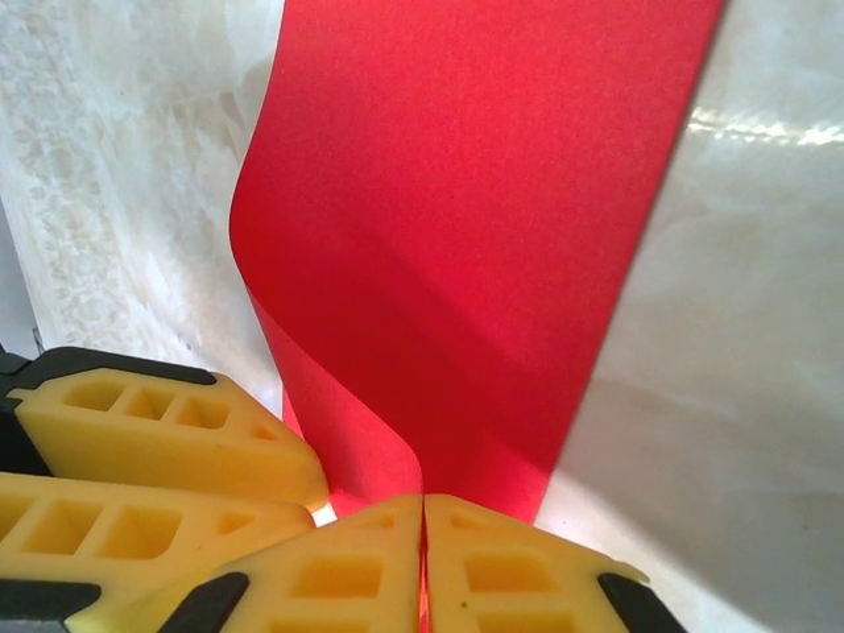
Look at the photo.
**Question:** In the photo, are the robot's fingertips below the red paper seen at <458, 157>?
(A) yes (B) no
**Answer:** (A) yes

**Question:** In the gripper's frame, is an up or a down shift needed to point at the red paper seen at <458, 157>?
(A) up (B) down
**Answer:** (A) up

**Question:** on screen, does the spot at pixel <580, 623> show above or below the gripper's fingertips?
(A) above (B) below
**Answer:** (B) below

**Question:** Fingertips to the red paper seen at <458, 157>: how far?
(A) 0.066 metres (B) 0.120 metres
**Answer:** (A) 0.066 metres

